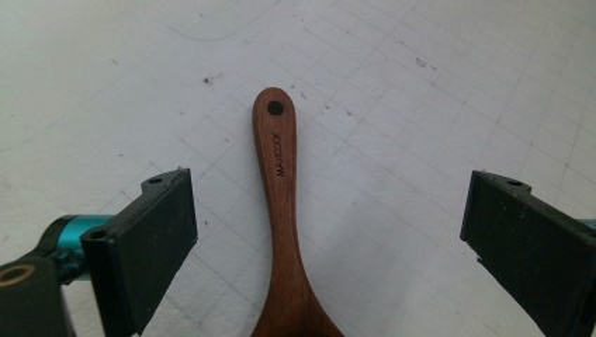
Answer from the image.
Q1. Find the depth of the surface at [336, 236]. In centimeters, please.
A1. 15.3

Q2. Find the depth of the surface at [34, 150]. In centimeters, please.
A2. 15.3

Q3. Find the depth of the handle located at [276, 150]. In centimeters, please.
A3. 15.8

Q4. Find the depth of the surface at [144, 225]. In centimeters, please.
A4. 6.9

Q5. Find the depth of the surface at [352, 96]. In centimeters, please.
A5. 19.3

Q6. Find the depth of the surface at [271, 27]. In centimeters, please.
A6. 21.2

